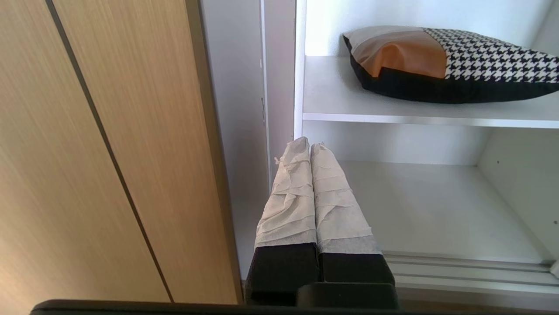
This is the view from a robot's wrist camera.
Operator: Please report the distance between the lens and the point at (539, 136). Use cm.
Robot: approx. 84.4 centimeters
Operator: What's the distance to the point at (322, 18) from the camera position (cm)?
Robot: approx. 93.0 centimeters
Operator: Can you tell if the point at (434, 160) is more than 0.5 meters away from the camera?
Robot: yes
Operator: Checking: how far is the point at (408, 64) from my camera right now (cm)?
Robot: approx. 60.7 centimeters
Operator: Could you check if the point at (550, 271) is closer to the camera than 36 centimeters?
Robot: no
